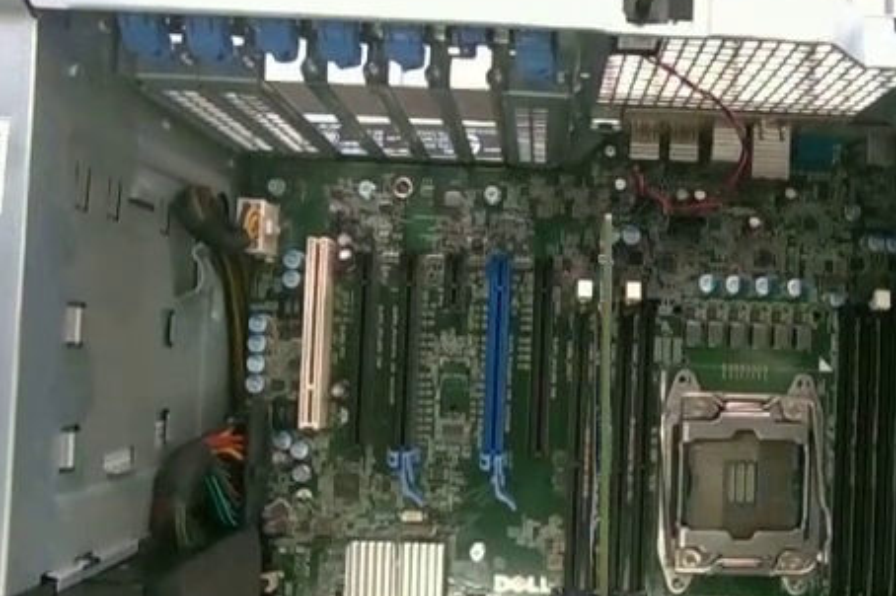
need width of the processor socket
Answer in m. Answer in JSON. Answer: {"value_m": 0.077}
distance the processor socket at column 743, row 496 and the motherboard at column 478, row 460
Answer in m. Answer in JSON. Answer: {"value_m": 0.124}
